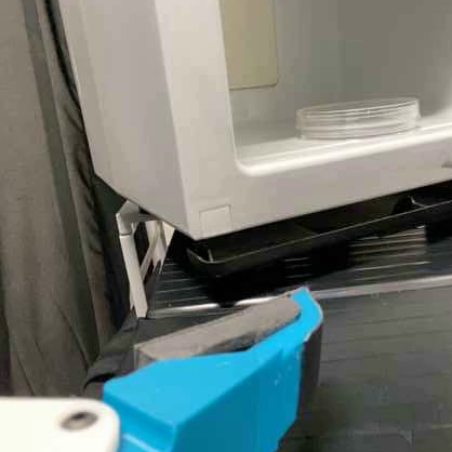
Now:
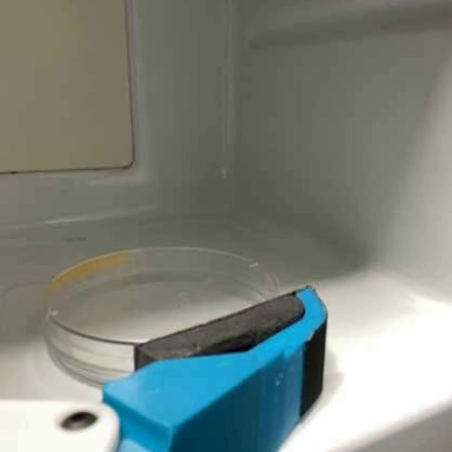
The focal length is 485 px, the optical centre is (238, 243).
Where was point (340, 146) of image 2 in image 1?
[418, 43]
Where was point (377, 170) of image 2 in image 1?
[443, 49]
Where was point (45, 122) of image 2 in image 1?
[231, 59]
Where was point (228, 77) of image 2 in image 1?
[333, 21]
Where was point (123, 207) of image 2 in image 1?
[274, 112]
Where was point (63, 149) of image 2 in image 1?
[240, 75]
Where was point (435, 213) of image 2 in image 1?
out of view
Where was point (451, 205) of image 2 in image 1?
out of view
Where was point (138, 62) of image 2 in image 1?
[280, 16]
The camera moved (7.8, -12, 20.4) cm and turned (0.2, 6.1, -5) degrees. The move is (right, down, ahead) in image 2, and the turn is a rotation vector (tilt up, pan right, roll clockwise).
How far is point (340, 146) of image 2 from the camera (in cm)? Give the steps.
Match in image 1: (418, 43)
Lens distortion: small
Without the rotation = (418, 43) rotated by (-0.2, -6.1, 5) degrees = (377, 65)
Disparity in y = 65 - 146 = -81 px
Pixels from centre = 65 - 243 = -178 px
Depth = (focal length * move down - pixels from centre * move ahead) / disparity = (485 * (-12) - (-178) * 20.4) / (-81) = (-5820 - (-3631.2)) / (-81) = -2188.8 / (-81) = 27.0 cm
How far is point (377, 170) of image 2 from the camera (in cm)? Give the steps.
Match in image 1: (443, 49)
Lens distortion: small
Without the rotation = (443, 49) rotated by (-0.2, -6.1, 5) degrees = (400, 74)
Disparity in y = 74 - 170 = -96 px
Pixels from centre = 74 - 243 = -169 px
Depth = (focal length * move down - pixels from centre * move ahead) / disparity = (485 * (-12) - (-169) * 20.4) / (-96) = (-5820 - (-3447.6)) / (-96) = -2372.4 / (-96) = 24.7 cm
